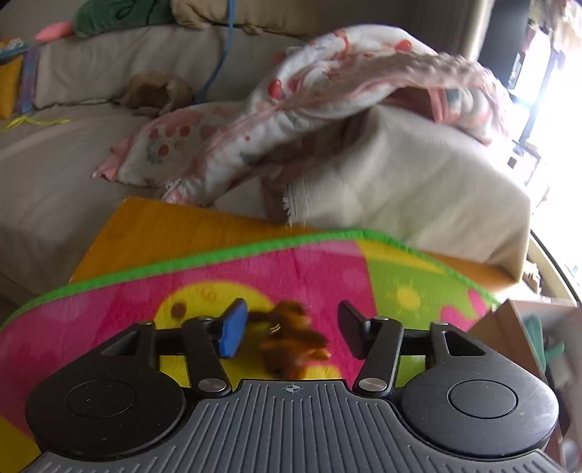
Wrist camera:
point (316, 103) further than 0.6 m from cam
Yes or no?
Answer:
no
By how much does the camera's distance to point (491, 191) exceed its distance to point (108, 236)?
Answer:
0.049 m, approximately.
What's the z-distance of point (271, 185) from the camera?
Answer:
Maybe 0.280 m.
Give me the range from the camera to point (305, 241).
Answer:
Maybe 0.246 m.
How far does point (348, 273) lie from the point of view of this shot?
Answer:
About 0.229 m from the camera.
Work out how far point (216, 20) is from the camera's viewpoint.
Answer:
About 0.579 m.
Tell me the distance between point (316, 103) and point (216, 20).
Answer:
I get 0.645 m.
